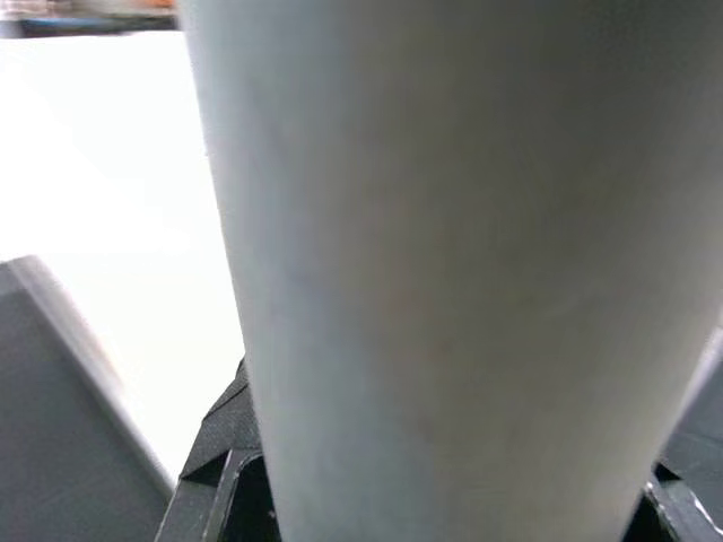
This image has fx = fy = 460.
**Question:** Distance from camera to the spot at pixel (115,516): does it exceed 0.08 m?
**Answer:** Yes.

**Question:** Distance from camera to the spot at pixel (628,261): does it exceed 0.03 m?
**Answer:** Yes.

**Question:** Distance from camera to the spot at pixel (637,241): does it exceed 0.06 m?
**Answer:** No.

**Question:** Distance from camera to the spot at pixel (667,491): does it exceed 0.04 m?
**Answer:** Yes.

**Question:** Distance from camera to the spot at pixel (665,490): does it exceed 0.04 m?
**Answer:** Yes.

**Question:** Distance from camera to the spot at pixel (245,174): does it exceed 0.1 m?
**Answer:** No.

